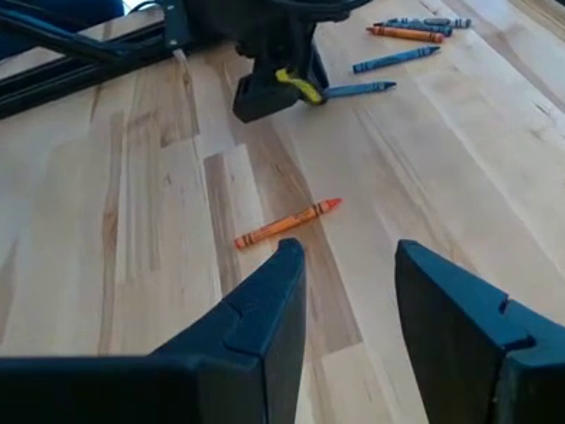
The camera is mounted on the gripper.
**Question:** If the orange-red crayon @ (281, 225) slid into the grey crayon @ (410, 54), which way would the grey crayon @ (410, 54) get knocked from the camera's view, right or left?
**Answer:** Right

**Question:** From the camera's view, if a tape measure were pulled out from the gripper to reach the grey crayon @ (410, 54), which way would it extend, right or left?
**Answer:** Right

